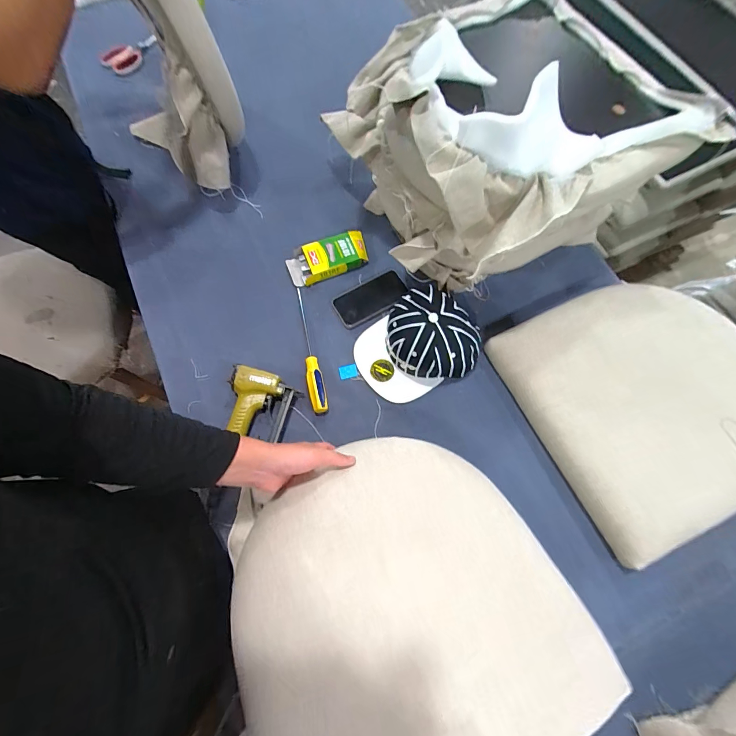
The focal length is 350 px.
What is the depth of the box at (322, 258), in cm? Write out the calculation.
Opposite edges: (288, 272), (365, 244)
True size across the view ≈ 18.0 cm
Apparent size = √((365 - 288)² + (272 - 244)²) = 82 px
Depth = focal length · true size / apparent size = 350 · 18.0 / 82 = 76.8 cm
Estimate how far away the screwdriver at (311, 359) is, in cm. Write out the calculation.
Opposite edges: (297, 287), (321, 415)
True size across the view ≈ 26.9 cm
Apparent size = √((321 - 297)² + (415 - 287)²) = 130 px
Depth = focal length · true size / apparent size = 350 · 26.9 / 130 = 72.4 cm
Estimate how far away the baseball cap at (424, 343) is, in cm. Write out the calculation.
Opposite edges: (375, 392), (463, 309)
True size across the view ≈ 23.6 cm
Apparent size = √((463 - 375)² + (392 - 309)²) = 121 px
Depth = focal length · true size / apparent size = 350 · 23.6 / 121 = 68.3 cm
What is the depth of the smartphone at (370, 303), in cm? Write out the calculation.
Opposite edges: (339, 317), (404, 283)
True size across the view ≈ 15.9 cm
Apparent size = √((404 - 339)² + (317 - 283)²) = 73 px
Depth = focal length · true size / apparent size = 350 · 15.9 / 73 = 76.2 cm
